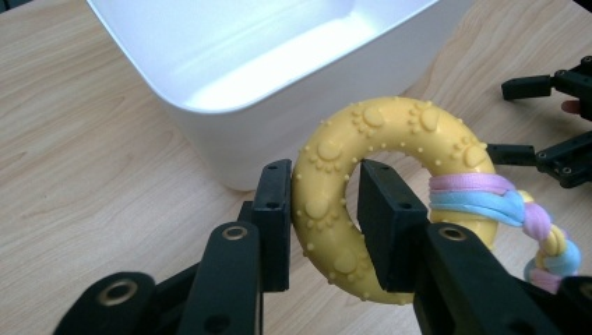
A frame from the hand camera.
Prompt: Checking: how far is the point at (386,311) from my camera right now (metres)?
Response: 0.245 metres

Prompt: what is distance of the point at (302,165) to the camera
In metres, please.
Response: 0.084 metres

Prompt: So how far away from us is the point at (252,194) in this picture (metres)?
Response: 0.275 metres

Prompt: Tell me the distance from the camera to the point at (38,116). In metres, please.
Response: 0.290 metres

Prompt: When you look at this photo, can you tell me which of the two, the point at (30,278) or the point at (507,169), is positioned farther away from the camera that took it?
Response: the point at (507,169)

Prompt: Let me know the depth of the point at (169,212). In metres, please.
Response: 0.264 metres

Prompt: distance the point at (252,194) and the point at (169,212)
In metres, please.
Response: 0.073 metres

